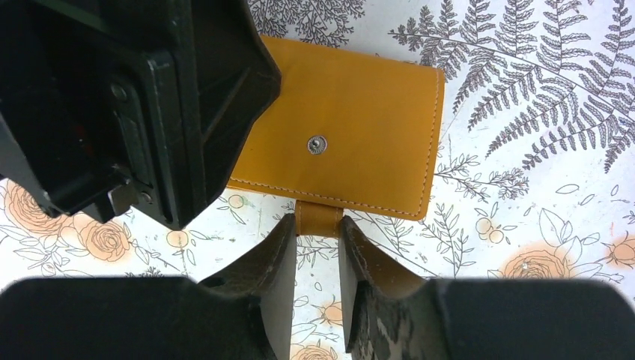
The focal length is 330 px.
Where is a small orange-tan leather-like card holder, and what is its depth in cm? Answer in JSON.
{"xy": [338, 153], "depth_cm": 14.1}
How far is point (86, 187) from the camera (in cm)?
7.2
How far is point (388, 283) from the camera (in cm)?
7.5
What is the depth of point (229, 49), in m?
0.097
